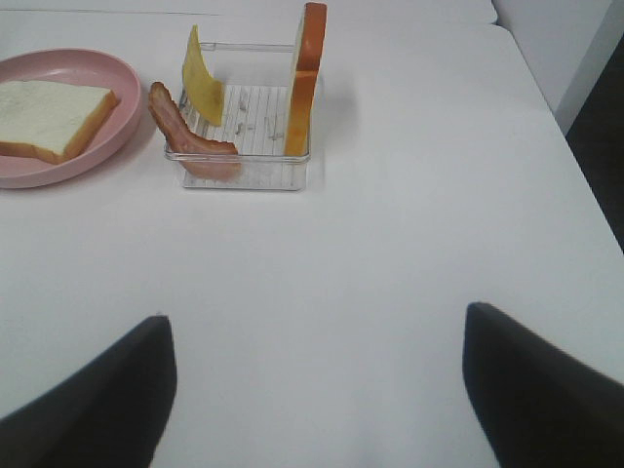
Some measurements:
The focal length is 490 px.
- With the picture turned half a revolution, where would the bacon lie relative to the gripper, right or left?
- Right.
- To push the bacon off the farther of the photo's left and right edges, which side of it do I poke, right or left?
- Left.
